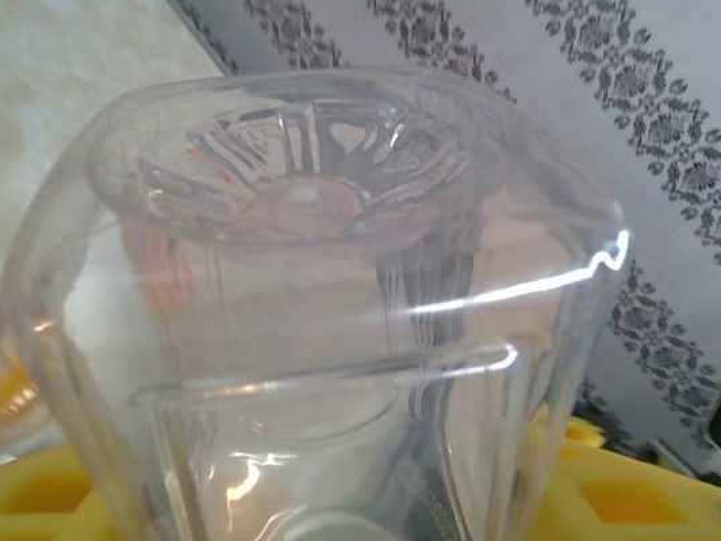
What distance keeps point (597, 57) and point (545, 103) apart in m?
0.065

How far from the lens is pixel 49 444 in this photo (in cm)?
35.4

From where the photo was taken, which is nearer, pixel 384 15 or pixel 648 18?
pixel 648 18

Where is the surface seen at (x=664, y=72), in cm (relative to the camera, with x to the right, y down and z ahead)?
(29.1, -19.0, 51.3)

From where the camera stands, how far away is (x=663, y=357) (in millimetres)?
646

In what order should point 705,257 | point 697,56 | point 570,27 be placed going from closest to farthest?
point 697,56
point 570,27
point 705,257

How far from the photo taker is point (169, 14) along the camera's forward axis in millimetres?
628

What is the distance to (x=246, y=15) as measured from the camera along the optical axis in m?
0.681

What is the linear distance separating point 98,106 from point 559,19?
1.524 feet

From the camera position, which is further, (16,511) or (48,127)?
(48,127)

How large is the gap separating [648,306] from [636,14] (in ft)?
1.038

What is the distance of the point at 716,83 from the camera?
19.68 inches

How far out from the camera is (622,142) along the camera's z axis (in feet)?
1.830

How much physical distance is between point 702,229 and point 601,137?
141mm

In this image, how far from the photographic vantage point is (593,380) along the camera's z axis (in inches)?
27.58

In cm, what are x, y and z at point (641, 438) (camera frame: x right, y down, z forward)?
(36.5, 21.8, 71.1)

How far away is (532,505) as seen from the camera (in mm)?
70

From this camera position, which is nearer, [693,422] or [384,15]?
[384,15]

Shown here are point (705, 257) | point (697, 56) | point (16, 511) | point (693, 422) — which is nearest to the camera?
point (16, 511)

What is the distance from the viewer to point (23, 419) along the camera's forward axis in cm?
31.8

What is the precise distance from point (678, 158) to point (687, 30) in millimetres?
121

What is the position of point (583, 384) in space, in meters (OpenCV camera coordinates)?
(0.290, 0.149, 0.710)
